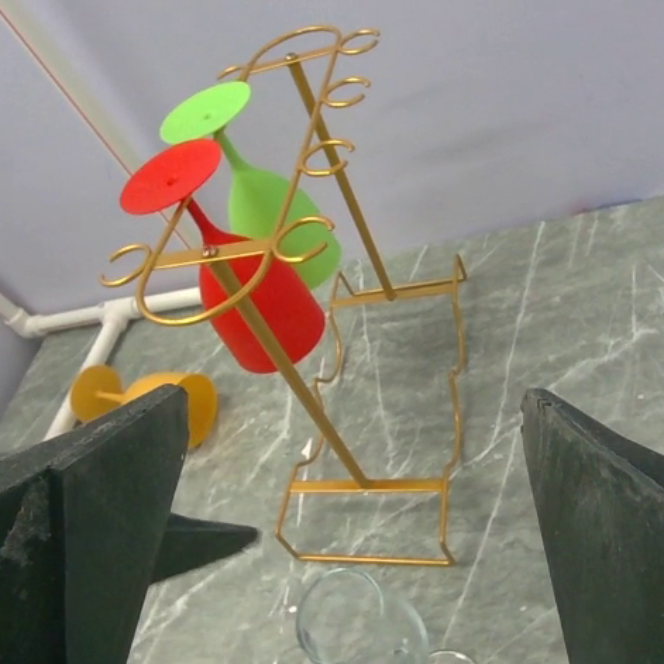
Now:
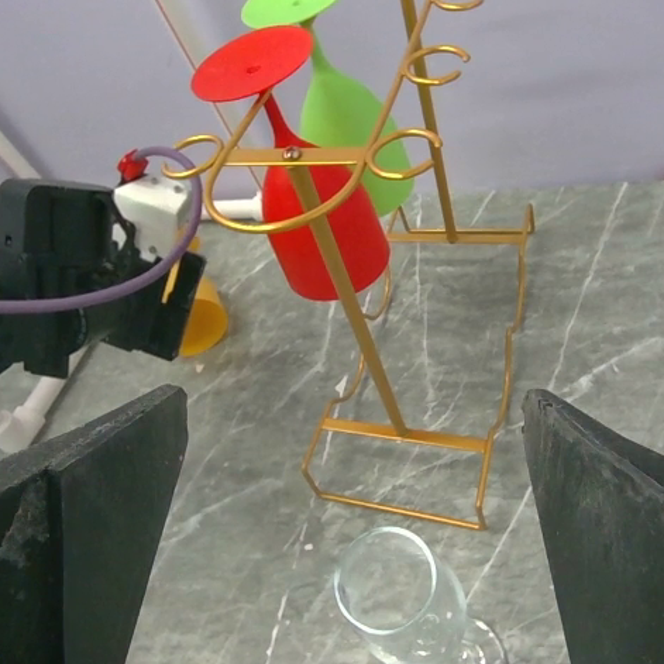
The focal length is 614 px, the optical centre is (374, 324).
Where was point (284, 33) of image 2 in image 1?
[195, 146]
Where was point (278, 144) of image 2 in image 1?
[205, 242]
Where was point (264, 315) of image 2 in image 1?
[228, 392]
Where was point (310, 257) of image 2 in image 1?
[245, 336]
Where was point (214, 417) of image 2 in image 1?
[191, 499]
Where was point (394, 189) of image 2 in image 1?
[321, 262]
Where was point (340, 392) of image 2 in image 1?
[306, 455]
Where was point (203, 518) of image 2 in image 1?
[189, 598]
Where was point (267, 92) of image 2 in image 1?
[187, 199]
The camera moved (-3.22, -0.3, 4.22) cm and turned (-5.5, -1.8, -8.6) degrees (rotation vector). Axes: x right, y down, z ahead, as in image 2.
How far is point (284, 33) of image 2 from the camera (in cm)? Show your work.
Match in image 1: (195, 146)
Lens distortion: small
Corrected for the turn = (195, 146) rotated by (5.5, 1.8, 8.6) degrees = (244, 58)
Disparity in x = 244 - 284 = -40 px
Pixels from centre = 244 - 374 = -130 px
Depth = (focal length * move right - pixels from centre * move ahead) / disparity = (614 * (-3.22) - (-130) * 4.22) / (-40) = (-1977.08 - (-548.6)) / (-40) = -1428.48 / (-40) = 35.7 cm
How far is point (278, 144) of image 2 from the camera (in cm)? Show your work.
Match in image 1: (205, 242)
Lens distortion: small
Corrected for the turn = (205, 242) rotated by (5.5, 1.8, 8.6) degrees = (241, 159)
Disparity in x = 241 - 278 = -37 px
Pixels from centre = 241 - 374 = -133 px
Depth = (focal length * move right - pixels from centre * move ahead) / disparity = (614 * (-3.22) - (-133) * 4.22) / (-37) = (-1977.08 - (-561.26)) / (-37) = -1415.82 / (-37) = 38.3 cm
